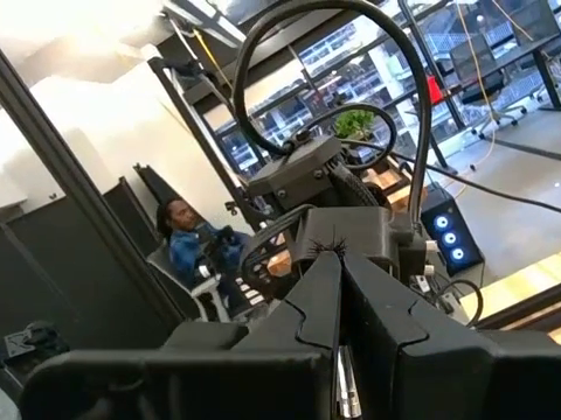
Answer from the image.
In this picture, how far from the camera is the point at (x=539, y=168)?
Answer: 10.0 ft.
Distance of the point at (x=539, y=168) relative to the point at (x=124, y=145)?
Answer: 12.7 ft.
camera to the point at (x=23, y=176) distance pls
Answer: 12.5 ft.
